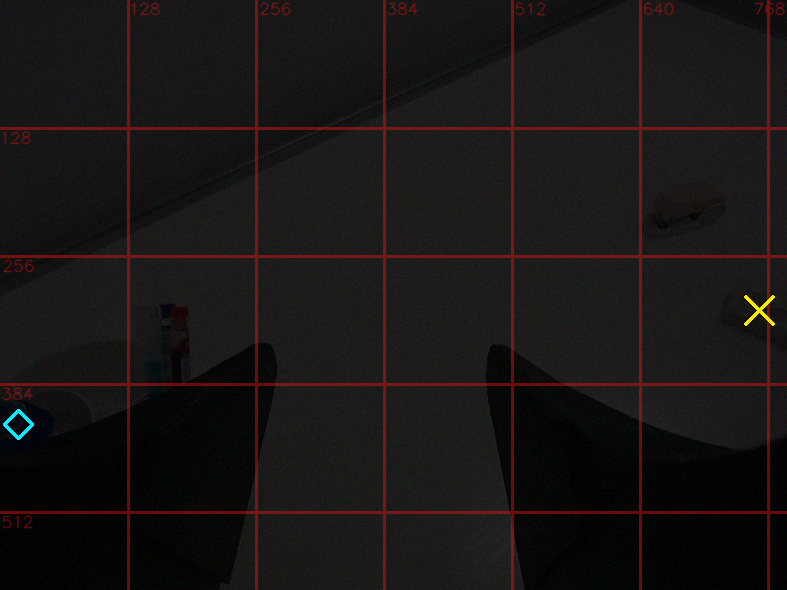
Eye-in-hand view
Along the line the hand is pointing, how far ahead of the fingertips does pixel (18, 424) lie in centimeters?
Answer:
1.1 cm.
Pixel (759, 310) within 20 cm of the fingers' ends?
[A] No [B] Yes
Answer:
A
